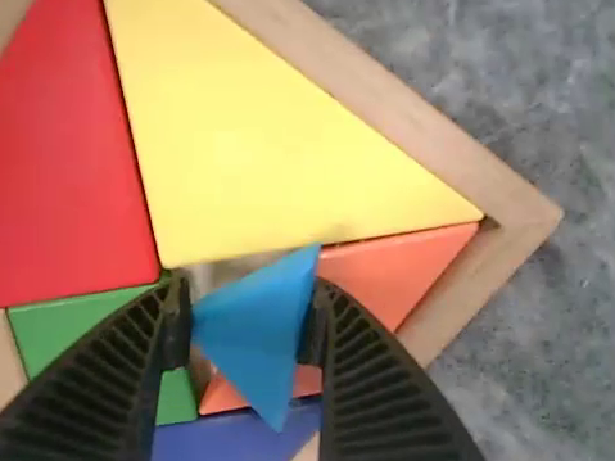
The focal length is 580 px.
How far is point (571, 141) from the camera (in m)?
0.13
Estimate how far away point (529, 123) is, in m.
0.13
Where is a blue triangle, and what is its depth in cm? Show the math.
Location: (248, 340)
Endpoints: (193, 317), (300, 339)
Apparent size = √((300 − 193)² + (339 − 317)²) = 109 px
Actual size ≈ 2.3 cm
Distance from the camera = focal length × actual size / apparent size = 580 × 2.3 / 109 = 12.2 cm
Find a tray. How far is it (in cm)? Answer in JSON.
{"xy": [518, 212], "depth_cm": 13.0}
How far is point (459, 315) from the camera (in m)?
0.14
